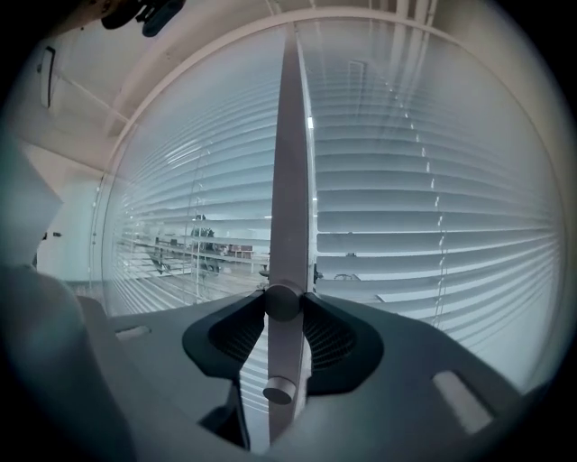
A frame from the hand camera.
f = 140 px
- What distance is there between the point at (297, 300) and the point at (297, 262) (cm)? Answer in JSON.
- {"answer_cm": 3.0}
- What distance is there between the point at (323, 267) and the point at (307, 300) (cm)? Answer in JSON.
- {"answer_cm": 4.8}
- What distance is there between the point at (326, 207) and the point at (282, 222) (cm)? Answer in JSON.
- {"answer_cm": 5.7}
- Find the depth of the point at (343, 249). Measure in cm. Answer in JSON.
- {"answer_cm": 13.1}
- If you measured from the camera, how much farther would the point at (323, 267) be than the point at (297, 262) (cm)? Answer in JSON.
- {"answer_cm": 2.4}
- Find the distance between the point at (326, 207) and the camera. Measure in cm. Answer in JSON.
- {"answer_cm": 14.1}
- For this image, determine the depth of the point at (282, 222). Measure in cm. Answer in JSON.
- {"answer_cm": 11.2}
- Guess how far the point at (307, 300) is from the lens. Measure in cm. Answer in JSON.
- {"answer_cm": 9.3}
